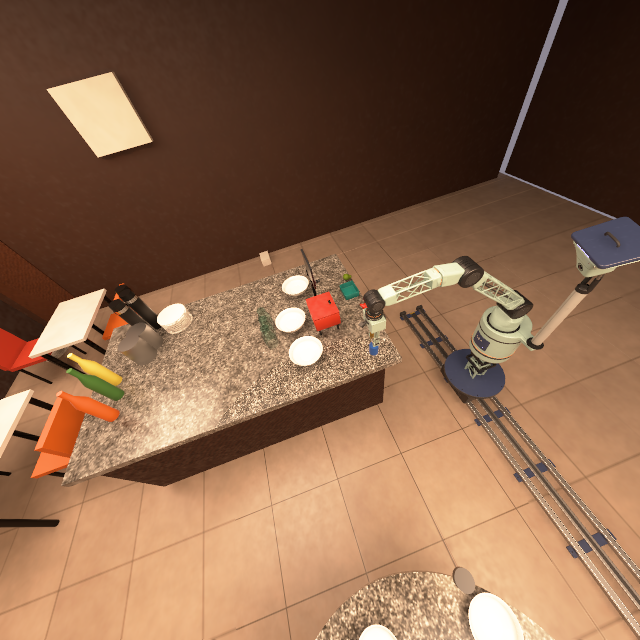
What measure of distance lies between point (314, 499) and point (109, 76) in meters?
4.517

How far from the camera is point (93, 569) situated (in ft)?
6.674

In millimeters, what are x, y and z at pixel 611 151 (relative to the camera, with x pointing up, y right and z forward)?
(2321, 4015, 3402)

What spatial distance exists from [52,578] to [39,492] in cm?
87.3

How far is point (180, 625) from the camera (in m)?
1.750

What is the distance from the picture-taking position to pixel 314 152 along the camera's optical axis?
3.602m

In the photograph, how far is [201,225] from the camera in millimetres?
3850

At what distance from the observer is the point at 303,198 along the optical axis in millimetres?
4022

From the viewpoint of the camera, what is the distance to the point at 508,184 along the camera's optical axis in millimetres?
4630

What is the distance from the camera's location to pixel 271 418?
76.18 inches

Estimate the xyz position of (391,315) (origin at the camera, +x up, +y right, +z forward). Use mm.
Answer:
(58, 915, 3162)

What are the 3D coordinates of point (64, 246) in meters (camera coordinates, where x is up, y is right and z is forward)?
(1.043, -3.624, 3.504)

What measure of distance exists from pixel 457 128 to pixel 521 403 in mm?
4210

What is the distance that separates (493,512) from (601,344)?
2.048m

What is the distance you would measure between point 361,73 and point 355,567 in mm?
5104

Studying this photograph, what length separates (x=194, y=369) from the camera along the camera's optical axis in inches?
78.77

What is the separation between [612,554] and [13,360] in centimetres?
602.3

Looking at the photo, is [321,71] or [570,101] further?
[570,101]

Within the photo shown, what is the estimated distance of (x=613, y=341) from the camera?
2.485 metres

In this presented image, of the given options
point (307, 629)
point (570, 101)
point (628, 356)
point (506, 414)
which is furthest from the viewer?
point (570, 101)

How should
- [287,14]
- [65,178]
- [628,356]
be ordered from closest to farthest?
[628,356], [287,14], [65,178]

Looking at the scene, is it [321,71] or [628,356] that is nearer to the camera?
[628,356]

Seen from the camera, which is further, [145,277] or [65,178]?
[145,277]
